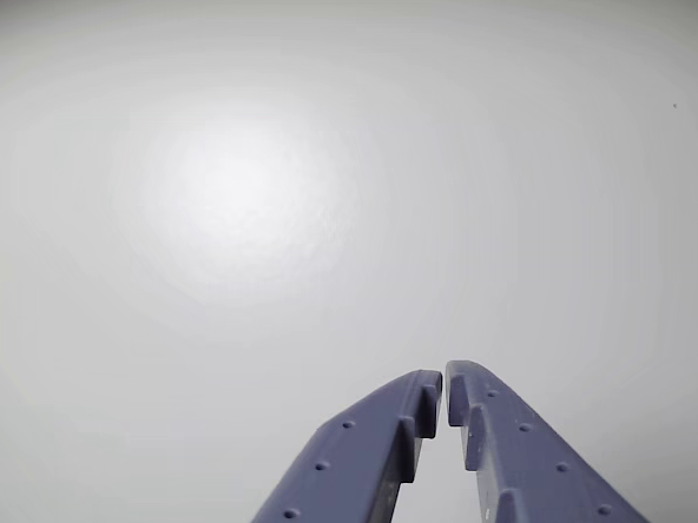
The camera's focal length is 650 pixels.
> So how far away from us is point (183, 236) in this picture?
0.302 metres
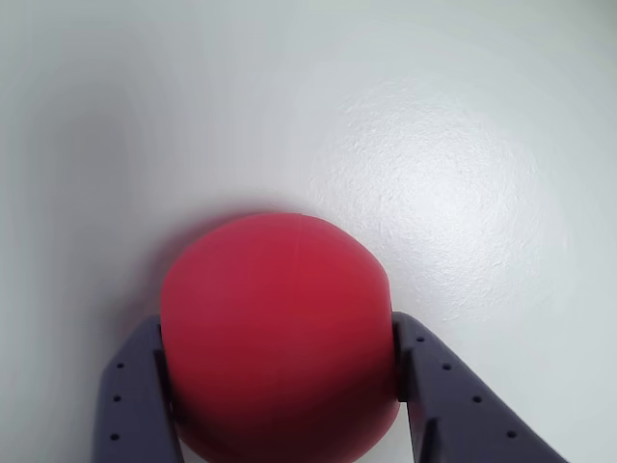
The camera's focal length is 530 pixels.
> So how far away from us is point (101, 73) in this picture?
0.131 metres
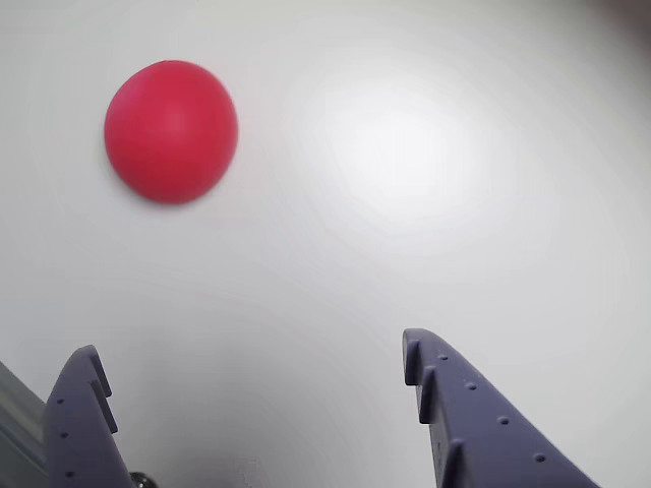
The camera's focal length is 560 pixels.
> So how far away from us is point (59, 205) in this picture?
0.242 metres
